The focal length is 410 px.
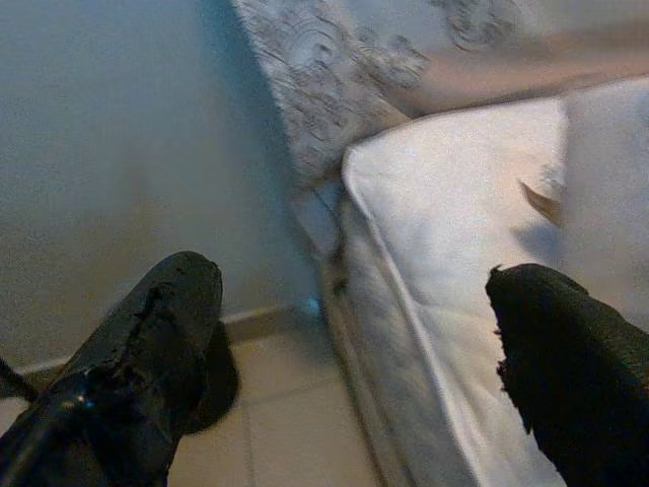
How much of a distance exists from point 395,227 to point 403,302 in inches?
3.47

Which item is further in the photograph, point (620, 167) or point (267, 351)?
point (267, 351)

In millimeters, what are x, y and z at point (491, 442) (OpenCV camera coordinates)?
(114, 138, 283)

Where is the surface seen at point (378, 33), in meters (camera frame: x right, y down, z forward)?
(0.069, -0.269, 0.530)

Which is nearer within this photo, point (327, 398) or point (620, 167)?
point (620, 167)

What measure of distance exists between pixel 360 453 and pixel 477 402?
584 mm

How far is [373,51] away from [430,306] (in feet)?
1.151

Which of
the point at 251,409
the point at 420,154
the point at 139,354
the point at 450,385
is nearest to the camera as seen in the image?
the point at 139,354

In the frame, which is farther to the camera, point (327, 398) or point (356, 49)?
point (327, 398)

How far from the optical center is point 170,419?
68mm

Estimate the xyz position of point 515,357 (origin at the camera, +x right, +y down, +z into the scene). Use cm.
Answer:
(4.2, 2.5, 9.0)

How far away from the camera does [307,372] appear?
0.900m

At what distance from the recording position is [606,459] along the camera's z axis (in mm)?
64

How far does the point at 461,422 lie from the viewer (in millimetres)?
304

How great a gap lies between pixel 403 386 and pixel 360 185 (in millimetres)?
236

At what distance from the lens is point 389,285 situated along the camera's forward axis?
0.432 metres

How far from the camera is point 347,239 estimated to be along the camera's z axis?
55.7 cm

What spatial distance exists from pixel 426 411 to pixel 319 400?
20.97 inches

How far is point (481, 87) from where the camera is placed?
563mm

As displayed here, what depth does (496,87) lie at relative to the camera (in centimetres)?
56.4

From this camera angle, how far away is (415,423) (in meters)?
0.398

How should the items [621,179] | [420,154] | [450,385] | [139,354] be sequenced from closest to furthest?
1. [139,354]
2. [621,179]
3. [450,385]
4. [420,154]

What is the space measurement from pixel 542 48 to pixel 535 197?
1.097 feet
